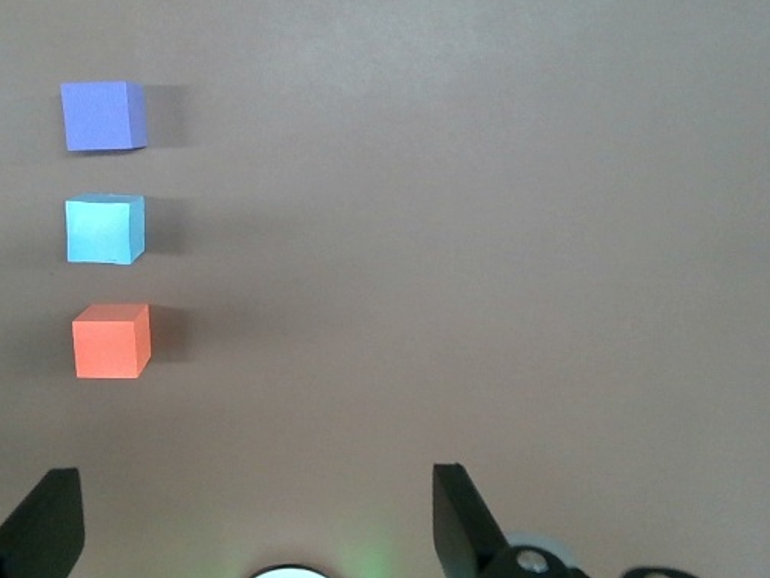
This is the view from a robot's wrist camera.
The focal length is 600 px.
I need to move sideways to line up with the blue block, and the move is 6.6 inches to the left.
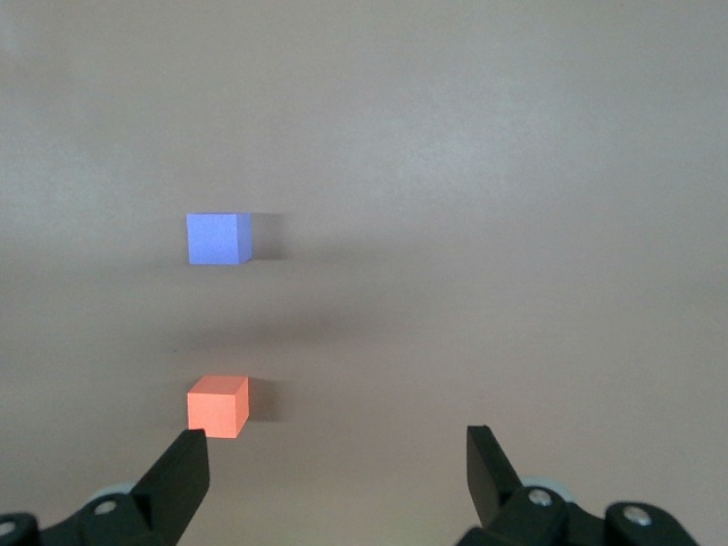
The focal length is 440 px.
I need to move sideways to line up with the purple block at <217, 238>, and the move is 6.4 inches to the left.
